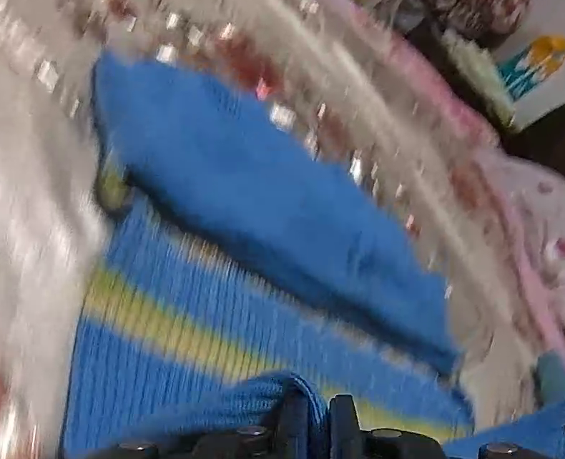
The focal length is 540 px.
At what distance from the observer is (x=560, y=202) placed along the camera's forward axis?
1.017 metres

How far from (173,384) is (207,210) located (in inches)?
3.68

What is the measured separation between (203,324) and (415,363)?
0.200m

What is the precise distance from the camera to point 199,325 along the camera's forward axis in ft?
0.838

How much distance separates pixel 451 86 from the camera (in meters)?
1.637

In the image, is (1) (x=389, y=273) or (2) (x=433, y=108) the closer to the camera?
(1) (x=389, y=273)

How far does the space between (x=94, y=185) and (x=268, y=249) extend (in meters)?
0.102

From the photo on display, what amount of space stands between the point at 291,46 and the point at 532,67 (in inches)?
63.24

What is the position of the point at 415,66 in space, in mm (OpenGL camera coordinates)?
(328, 416, -1273)

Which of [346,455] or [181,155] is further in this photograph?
[181,155]

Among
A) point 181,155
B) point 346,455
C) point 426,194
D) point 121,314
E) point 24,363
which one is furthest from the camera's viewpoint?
point 426,194

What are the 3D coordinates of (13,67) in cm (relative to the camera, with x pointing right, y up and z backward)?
(-14.5, 9.0, -25.4)

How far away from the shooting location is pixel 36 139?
0.243 metres

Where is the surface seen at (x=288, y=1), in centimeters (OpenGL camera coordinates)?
(0.4, 32.6, -71.4)

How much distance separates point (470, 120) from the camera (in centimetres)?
137.0

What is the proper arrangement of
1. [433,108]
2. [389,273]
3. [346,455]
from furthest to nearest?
[433,108] > [389,273] > [346,455]

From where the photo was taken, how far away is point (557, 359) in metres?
0.649

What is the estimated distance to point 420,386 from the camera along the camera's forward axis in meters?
0.376

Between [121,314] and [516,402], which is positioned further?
[516,402]

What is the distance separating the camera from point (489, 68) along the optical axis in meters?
1.758

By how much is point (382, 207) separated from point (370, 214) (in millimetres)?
80

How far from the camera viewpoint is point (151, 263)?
0.812 ft

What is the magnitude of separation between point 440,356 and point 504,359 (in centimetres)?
24.2
